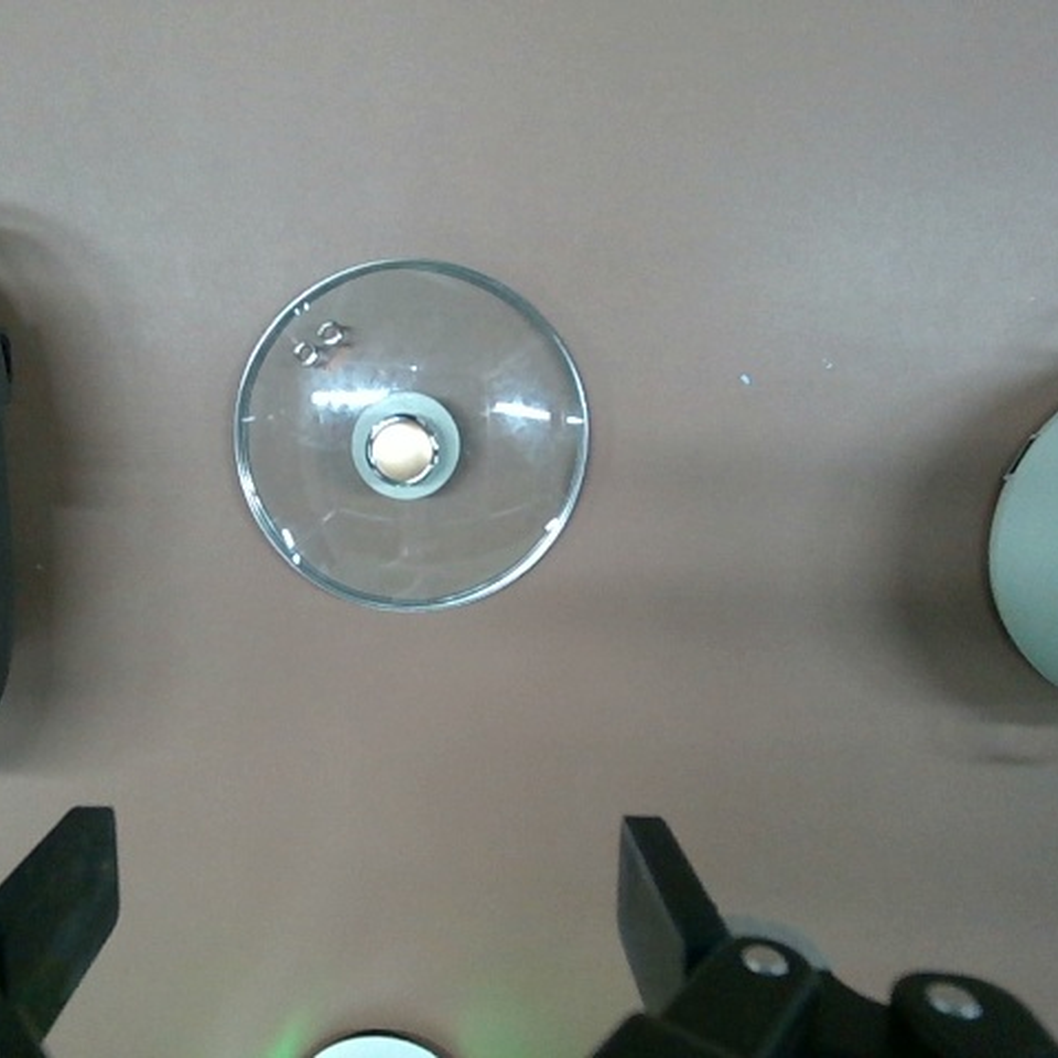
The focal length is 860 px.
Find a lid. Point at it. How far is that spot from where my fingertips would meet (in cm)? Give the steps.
Where the fingertips would meet: at (369, 861), depth ≈ 16.4 cm
Lid: at (413, 408), depth ≈ 54.3 cm
Ahead = object depth - fingertip depth = 54.3 - 16.4 = 37.9 cm
Right of the fingertips ≈ 0.4 cm
Down from the fingertips ≈ -14.5 cm
Distance = √(ahead² + right² + down²) = √(37.9² + 0.4² + (-14.5)²) = 40.6 cm
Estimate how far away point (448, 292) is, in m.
0.57
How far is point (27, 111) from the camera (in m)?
0.55
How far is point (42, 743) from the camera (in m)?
0.65
